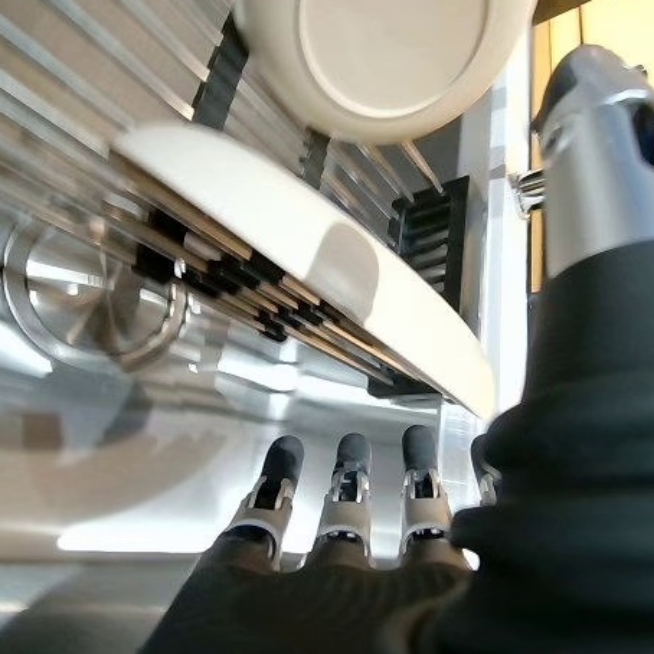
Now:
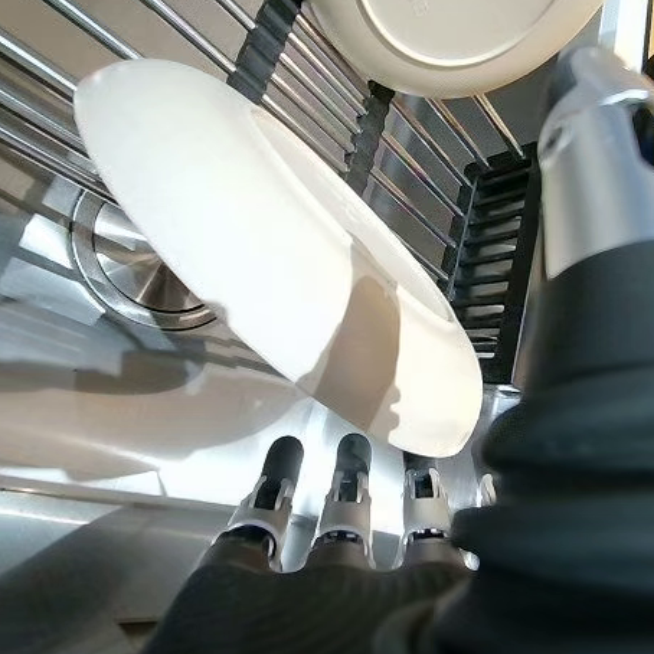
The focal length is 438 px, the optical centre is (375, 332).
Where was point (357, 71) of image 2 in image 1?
[298, 120]
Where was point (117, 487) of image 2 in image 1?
[70, 546]
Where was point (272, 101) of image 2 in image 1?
hidden
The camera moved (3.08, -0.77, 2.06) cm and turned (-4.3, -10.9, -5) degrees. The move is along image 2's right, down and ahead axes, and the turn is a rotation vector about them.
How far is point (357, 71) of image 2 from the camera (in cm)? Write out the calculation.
In image 1: (298, 120)
Lens distortion: small
Corrected for the turn = (298, 120) rotated by (4.3, 10.9, 5) degrees = (401, 78)
Parallax in x = 401 − 357 = 44 px
Pixels from centre = 401 − 375 = 26 px
Depth = (focal length × move right − pixels from centre × move ahead) / parallax = (438 × 3.08 − 26 × 2.06) / 44 = (1349.04 − 53.56) / 44 = 1295.48 / 44 = 29.4 cm
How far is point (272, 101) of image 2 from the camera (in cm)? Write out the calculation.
In image 1: hidden, so can't triangulate
Depth ≈ 25.7 cm
